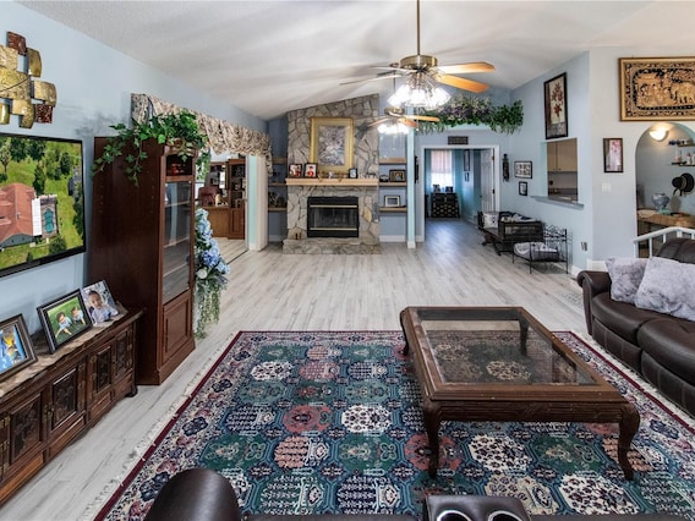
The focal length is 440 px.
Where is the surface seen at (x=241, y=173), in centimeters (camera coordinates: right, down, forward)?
(-252, -208, 1051)

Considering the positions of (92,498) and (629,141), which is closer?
(92,498)

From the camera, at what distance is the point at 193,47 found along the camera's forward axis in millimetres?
3810

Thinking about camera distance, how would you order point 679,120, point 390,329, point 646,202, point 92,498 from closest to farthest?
point 92,498
point 390,329
point 679,120
point 646,202

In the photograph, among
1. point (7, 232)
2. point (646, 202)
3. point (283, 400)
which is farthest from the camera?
point (646, 202)

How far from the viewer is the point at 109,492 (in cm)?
199

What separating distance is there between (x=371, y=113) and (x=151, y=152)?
6845mm

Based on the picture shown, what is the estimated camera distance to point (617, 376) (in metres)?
3.07

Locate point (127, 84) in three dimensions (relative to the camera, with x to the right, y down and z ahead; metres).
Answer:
(-1.81, -1.45, 3.66)

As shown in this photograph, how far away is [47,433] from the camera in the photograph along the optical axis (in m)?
2.12

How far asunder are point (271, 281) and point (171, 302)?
3.01m

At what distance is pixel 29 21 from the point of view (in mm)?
2568

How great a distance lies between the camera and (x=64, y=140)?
9.12ft

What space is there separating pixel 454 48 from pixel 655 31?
2375 mm

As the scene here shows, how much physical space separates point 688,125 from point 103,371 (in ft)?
23.3

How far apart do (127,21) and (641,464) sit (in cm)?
401

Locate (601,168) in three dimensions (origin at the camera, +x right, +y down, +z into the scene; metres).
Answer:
(3.39, -1.23, 5.77)

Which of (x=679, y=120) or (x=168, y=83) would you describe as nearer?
(x=168, y=83)

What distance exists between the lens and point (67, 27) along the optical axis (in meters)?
2.88

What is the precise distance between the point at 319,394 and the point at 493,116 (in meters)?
7.47

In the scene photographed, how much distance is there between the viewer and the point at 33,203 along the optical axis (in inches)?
98.8

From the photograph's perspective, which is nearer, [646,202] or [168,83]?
[168,83]

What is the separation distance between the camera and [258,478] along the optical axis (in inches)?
81.4
